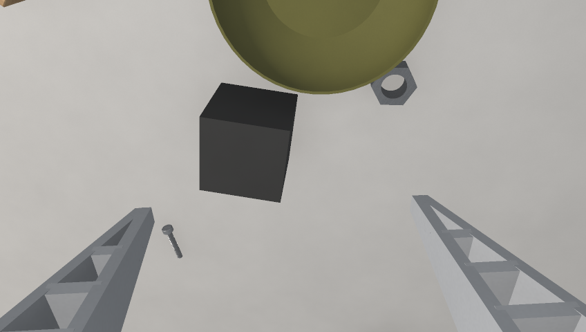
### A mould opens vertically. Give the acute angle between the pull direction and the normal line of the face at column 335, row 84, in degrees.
79°

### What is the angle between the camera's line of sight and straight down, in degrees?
33°

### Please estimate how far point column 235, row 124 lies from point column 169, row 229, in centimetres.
16.1 centimeters

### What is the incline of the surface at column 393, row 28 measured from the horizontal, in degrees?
48°

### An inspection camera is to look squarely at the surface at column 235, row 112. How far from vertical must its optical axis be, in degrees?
90°

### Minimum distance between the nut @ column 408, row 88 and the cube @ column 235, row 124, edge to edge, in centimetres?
5.1 centimeters

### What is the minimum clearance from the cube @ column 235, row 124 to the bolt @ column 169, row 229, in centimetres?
9.5 centimeters

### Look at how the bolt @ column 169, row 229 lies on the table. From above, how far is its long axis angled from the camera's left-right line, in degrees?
79°

